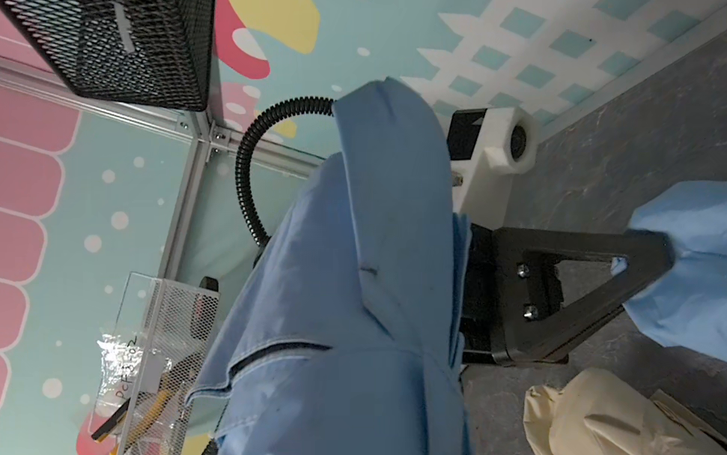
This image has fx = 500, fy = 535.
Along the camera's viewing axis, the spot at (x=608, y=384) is 31.4 cm out.
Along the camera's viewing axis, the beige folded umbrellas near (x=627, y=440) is 27.3 cm out.
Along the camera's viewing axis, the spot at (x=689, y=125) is 37.4 cm out.
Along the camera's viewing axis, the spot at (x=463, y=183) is 29.9 cm out.
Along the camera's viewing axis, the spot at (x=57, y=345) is 79.1 cm out.
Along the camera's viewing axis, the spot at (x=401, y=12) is 51.4 cm out.
